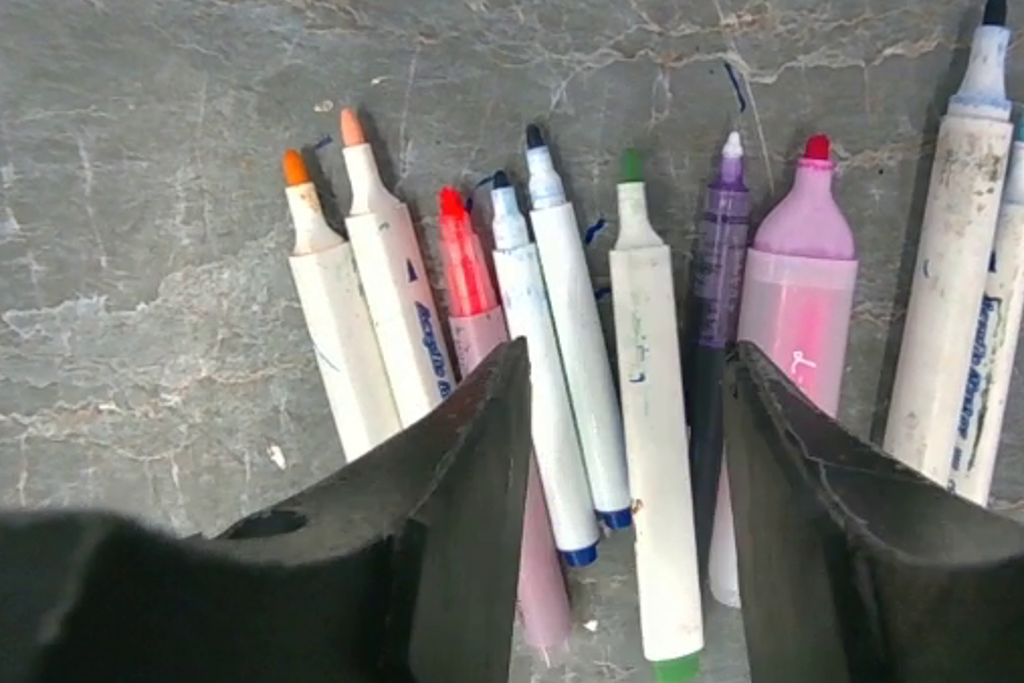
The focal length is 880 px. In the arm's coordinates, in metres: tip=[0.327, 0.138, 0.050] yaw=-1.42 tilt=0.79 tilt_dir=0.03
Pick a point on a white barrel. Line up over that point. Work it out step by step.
White barrel: pixel (324, 271)
Spot straight below the gripper: (612, 325)
Error right in the image: about -0.057 m
Error up in the image: about 0.012 m
Image right, in the arm's axes = (cos(yaw), sin(yaw)) = (cos(-1.42), sin(-1.42)) = (0.150, -0.989)
Image up, in the arm's axes = (-sin(yaw), cos(yaw)) = (0.989, 0.150)
Move = error right * image right + error up * image up = -0.057 * (0.150, -0.989) + 0.012 * (0.989, 0.150) = (0.003, 0.058) m
New position = tip + move = (0.327, 0.138) + (0.003, 0.058) = (0.330, 0.196) m
Length of the move = sqrt(0.003^2 + 0.058^2) = 0.058 m
Lined up already (within 0.02 m)? 0.058 >= 0.02, so no
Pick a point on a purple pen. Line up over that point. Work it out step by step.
Purple pen: pixel (722, 241)
Spot straight below the gripper: (612, 325)
Error right in the image: about 0.023 m
Error up in the image: about 0.017 m
Image right, in the arm's axes = (cos(yaw), sin(yaw)) = (cos(-1.42), sin(-1.42)) = (0.150, -0.989)
Image up, in the arm's axes = (-sin(yaw), cos(yaw)) = (0.989, 0.150)
Move = error right * image right + error up * image up = 0.023 * (0.150, -0.989) + 0.017 * (0.989, 0.150) = (0.020, -0.020) m
New position = tip + move = (0.327, 0.138) + (0.020, -0.020) = (0.347, 0.118) m
Length of the move = sqrt(0.020^2 + (-0.020)^2) = 0.028 m
Lined up already (within 0.02 m)? 0.028 >= 0.02, so no
